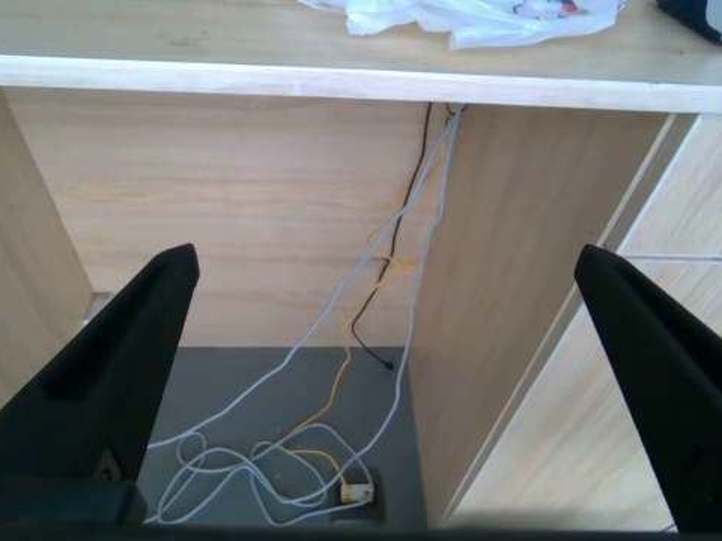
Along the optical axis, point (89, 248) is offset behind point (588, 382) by 49.6 cm.
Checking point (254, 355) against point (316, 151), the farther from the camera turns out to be point (254, 355).
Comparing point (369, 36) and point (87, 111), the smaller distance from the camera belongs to point (369, 36).
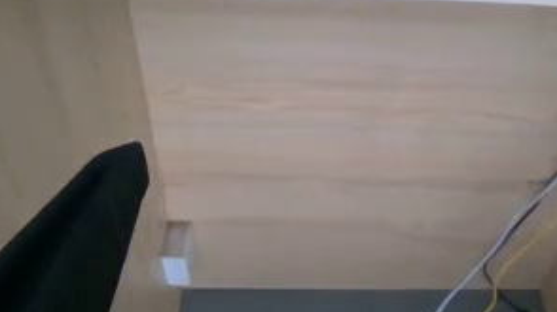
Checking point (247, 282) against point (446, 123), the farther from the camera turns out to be point (247, 282).
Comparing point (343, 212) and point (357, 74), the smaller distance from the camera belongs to point (357, 74).
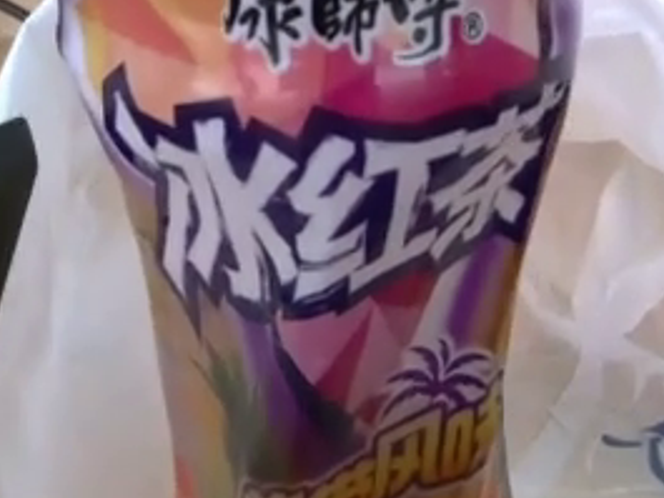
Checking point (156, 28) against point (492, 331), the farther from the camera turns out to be point (492, 331).
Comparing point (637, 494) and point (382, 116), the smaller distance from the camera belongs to point (382, 116).
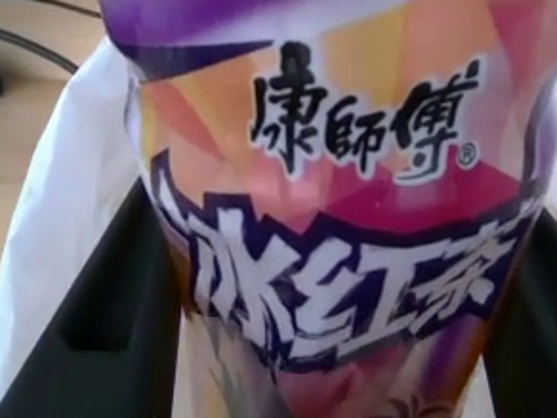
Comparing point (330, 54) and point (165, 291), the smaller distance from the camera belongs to point (330, 54).
